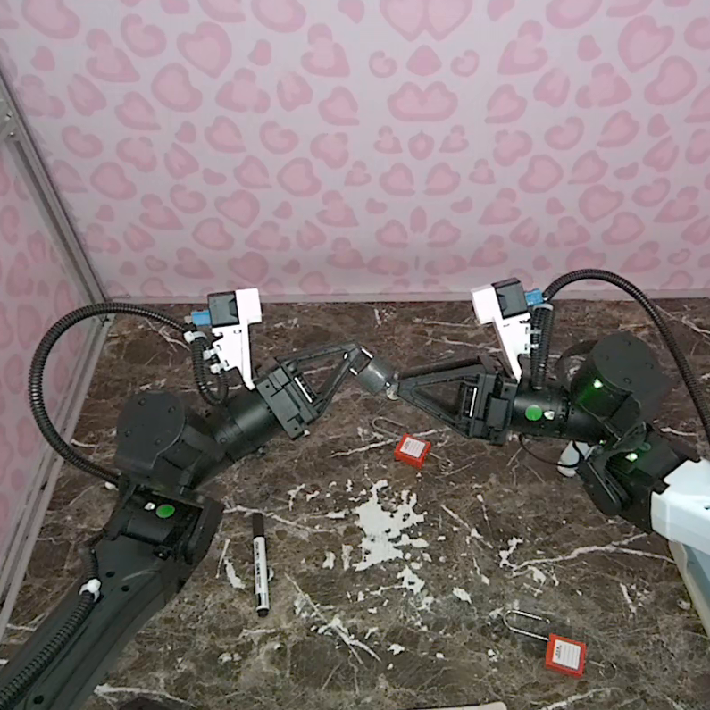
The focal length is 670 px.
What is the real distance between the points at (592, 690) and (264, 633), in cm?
41.1
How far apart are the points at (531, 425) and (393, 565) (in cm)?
38.3
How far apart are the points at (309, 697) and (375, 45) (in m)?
0.853
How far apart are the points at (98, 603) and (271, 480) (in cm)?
50.3
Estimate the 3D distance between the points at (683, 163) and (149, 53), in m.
0.819
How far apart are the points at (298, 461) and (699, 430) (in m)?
0.625
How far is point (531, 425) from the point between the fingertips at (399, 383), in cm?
12.9
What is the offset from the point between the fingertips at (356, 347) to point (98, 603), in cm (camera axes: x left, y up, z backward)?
18.6, -19.2, 14.6
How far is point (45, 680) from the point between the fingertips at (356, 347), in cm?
35.9
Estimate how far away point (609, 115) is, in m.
1.002
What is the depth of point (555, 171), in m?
1.076
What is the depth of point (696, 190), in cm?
110.1
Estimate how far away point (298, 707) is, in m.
0.798
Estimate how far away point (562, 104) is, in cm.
98.6
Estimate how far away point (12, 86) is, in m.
0.946
